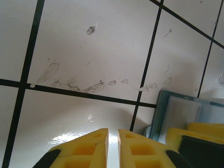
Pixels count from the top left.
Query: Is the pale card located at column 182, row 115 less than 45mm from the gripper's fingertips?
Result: no
